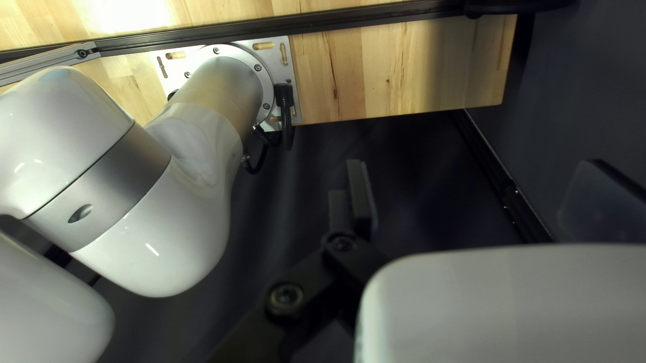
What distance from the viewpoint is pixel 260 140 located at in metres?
0.551

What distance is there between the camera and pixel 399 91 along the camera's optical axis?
502 millimetres

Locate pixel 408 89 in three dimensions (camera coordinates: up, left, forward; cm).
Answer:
(12.7, -12.4, 49.9)

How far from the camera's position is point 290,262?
625 mm

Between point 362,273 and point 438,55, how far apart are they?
44.5 cm

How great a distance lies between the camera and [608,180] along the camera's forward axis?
0.125 metres

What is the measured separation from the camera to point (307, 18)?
1.450ft

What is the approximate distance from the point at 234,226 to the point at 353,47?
41.9 centimetres

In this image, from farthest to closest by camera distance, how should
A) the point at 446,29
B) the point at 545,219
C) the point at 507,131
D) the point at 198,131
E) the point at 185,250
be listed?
the point at 507,131, the point at 545,219, the point at 446,29, the point at 198,131, the point at 185,250

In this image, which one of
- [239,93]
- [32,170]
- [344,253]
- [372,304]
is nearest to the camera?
[372,304]

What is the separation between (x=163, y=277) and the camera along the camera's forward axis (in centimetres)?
26.5

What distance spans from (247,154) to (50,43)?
0.965 feet

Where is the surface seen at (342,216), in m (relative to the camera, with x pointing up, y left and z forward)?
(-0.012, -0.007, 0.119)

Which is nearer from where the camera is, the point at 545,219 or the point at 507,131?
the point at 545,219

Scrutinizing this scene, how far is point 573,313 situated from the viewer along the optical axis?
6.4 centimetres

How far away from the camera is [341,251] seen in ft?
0.328

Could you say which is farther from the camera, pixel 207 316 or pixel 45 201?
pixel 207 316

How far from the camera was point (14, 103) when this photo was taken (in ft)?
0.701

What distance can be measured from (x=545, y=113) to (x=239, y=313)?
560 mm

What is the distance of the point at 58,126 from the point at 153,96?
0.325 meters

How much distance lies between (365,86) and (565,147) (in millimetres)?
288

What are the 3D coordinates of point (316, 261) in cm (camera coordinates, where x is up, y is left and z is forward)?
(-2.4, 0.1, 10.4)

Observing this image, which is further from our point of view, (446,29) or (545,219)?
(545,219)
